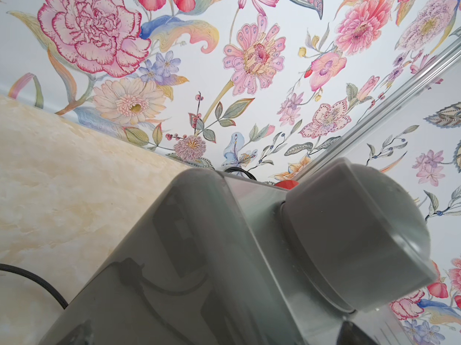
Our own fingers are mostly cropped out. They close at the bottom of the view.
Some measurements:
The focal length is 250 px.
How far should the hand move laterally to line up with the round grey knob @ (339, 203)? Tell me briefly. 6.2 cm right, more or less.
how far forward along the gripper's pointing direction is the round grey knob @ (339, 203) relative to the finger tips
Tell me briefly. 4.9 cm in the pointing direction.
